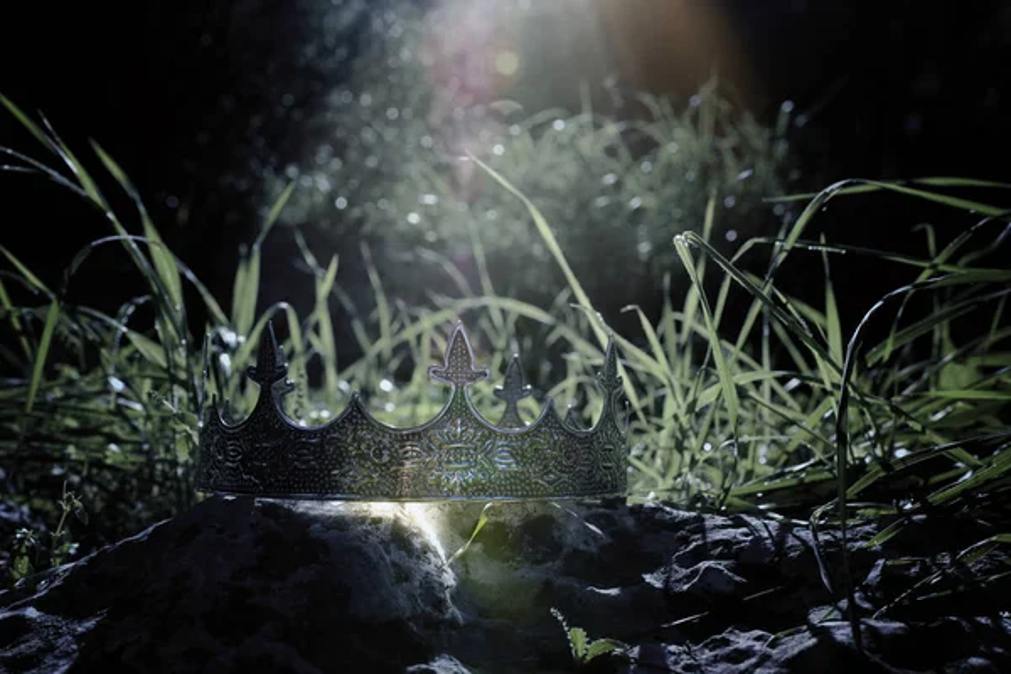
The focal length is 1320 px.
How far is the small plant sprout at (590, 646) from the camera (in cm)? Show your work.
Edge pixels: (550, 612), (627, 652)
Physical span ≈ 2.7 cm
Span in pixels = √((627 - 550)² + (652 - 612)²) = 87 px
Distance = focal length × physical span / span in pixels = 1320 × 2.7 / 87 = 41.0 cm
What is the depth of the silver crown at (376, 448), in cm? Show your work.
Edge pixels: (208, 410), (620, 410)
Physical span ≈ 16.6 cm
Span in pixels = 620 - 208 = 412 px
Distance = focal length × physical span / span in pixels = 1320 × 16.6 / 412 = 53.2 cm
